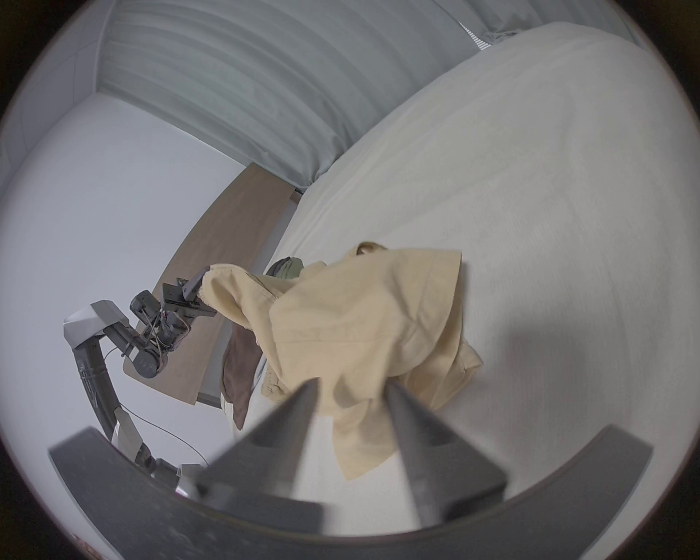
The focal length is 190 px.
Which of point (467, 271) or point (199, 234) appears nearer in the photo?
point (467, 271)

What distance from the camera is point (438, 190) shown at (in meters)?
0.231

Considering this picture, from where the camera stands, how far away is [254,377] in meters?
0.414

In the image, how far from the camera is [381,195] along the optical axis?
0.358 metres

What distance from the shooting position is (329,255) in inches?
16.39

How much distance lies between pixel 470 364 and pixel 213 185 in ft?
4.968

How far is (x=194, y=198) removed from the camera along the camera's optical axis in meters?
0.913

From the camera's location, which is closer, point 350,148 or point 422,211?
point 422,211

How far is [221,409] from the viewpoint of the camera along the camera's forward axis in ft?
2.183

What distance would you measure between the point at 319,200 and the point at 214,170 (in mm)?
948

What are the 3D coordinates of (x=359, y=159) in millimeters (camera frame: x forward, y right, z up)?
(656, 38, 468)

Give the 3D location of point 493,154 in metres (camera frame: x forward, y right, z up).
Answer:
(0.174, 0.183, 0.159)

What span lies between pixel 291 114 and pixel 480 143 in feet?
3.828

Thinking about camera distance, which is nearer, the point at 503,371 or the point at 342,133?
the point at 503,371

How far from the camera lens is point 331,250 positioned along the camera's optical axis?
1.355 feet

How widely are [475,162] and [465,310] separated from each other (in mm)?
200

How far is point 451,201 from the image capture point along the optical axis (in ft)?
0.666

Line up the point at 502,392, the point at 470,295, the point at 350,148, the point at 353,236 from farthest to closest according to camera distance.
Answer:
the point at 350,148
the point at 353,236
the point at 470,295
the point at 502,392

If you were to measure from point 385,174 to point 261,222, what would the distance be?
96.1cm

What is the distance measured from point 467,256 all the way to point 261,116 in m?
1.389

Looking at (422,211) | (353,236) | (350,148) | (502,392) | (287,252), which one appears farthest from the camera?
(350,148)

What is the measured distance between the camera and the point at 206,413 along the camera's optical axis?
628 mm

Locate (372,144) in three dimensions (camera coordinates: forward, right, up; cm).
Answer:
(63.7, 9.1, 52.9)
